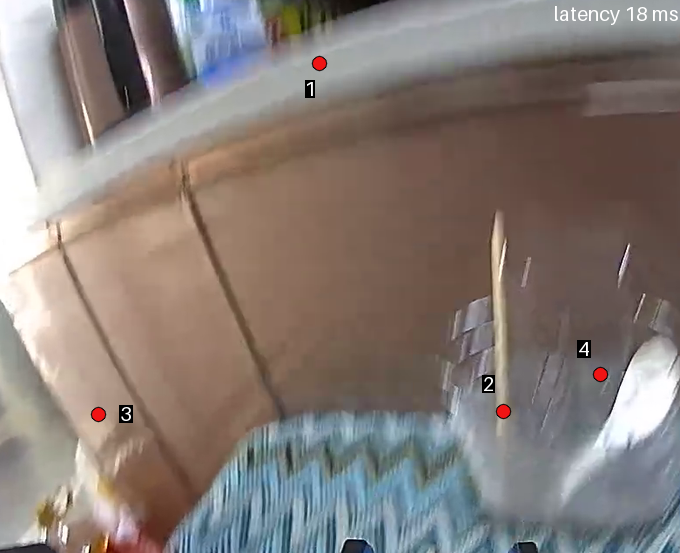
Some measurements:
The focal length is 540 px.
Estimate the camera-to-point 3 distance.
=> 0.778 m.
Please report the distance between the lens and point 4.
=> 0.313 m.
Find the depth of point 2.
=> 0.303 m.
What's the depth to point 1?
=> 0.368 m.
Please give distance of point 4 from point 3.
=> 0.739 m.
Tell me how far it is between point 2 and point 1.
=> 0.271 m.
